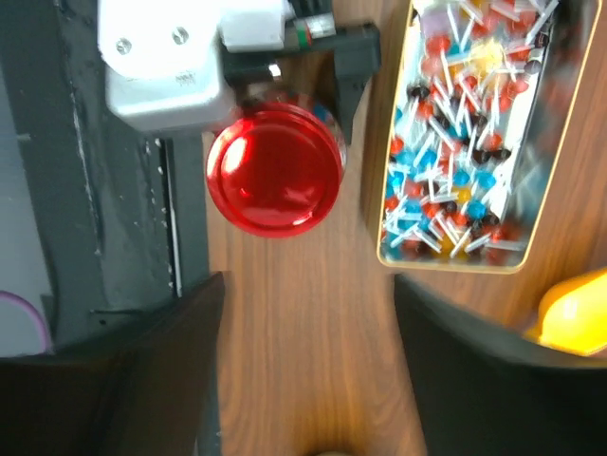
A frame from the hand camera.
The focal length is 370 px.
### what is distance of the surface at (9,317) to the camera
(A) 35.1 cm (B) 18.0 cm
(A) 35.1 cm

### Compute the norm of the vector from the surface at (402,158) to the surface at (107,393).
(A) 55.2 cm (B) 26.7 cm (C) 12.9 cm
(B) 26.7 cm

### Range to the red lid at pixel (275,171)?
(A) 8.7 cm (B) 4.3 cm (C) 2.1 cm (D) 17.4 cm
(D) 17.4 cm

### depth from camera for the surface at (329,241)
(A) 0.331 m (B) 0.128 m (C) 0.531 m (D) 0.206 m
(A) 0.331 m

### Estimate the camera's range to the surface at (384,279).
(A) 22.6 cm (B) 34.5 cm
(B) 34.5 cm

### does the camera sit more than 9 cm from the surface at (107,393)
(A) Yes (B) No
(B) No

